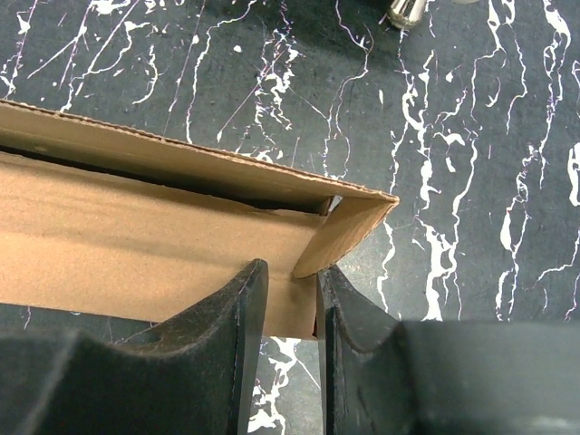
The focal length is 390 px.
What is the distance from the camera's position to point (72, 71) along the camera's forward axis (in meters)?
0.237

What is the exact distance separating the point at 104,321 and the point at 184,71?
0.157 meters

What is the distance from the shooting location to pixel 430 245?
0.865 ft

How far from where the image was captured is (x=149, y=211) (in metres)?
0.141

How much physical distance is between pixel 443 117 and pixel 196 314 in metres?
0.251

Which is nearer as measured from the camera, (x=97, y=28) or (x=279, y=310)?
(x=279, y=310)

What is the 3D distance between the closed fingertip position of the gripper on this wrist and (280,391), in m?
0.118

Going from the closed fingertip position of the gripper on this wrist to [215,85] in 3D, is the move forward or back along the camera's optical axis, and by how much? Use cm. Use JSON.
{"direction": "forward", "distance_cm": 10.3}

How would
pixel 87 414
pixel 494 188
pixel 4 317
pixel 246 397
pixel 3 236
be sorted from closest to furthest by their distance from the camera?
pixel 87 414 → pixel 246 397 → pixel 3 236 → pixel 4 317 → pixel 494 188

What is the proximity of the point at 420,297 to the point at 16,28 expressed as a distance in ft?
0.969

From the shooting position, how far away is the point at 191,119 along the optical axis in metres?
0.246

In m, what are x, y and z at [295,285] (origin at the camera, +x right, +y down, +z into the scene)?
(0.002, 0.026, 0.149)

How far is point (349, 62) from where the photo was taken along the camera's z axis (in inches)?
10.73

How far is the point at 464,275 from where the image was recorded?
26.5 centimetres

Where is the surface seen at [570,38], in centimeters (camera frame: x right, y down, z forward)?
(23.4, -15.0, 31.5)

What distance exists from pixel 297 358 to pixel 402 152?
0.503 ft

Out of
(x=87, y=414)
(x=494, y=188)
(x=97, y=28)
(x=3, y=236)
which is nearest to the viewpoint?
(x=87, y=414)

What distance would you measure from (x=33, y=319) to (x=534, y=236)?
32.7 centimetres

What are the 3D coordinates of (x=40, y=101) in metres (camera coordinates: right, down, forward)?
(-0.143, -0.067, 0.231)

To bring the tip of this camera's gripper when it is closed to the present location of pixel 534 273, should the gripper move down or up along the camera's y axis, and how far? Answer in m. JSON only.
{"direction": "down", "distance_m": 0.021}

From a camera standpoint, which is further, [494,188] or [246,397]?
[494,188]

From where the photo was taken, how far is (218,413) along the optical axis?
7.5cm

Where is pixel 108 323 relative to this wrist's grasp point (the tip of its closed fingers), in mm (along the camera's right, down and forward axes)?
(-100, 40, 72)

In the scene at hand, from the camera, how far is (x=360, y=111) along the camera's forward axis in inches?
10.58

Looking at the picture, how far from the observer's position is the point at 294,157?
0.837 ft

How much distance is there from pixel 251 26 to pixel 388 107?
4.23 inches

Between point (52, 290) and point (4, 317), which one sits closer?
point (52, 290)
